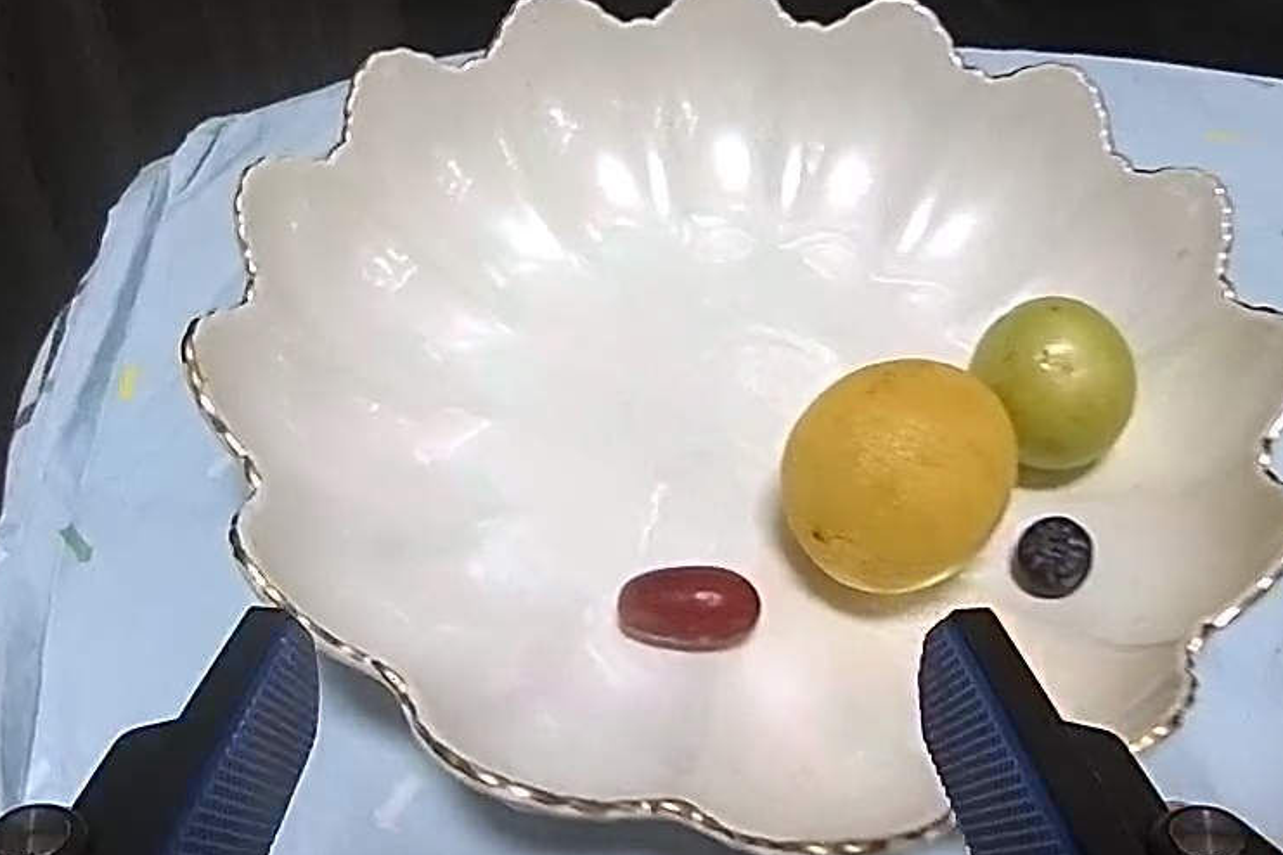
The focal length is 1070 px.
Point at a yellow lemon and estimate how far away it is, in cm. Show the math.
Pixel: (904, 450)
Opposite edges: (812, 560), (984, 388)
Apparent span = √((984 − 812)² + (560 − 388)²) = 243 px
Actual span ≈ 5.7 cm
Distance from the camera = focal length × actual span ÷ apparent span = 1070 × 5.7 ÷ 243 = 25.1 cm
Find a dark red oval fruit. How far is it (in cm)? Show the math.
Pixel: (693, 606)
Opposite edges: (617, 608), (760, 608)
Apparent span = 760 − 617 = 143 px
Actual span ≈ 3.4 cm
Distance from the camera = focal length × actual span ÷ apparent span = 1070 × 3.4 ÷ 143 = 25.4 cm
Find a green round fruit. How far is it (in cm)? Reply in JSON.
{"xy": [1058, 364], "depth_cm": 25.8}
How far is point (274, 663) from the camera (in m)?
0.096
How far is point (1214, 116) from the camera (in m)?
0.414
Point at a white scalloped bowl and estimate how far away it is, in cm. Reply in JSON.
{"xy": [528, 340], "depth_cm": 31.9}
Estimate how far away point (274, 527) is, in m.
0.214
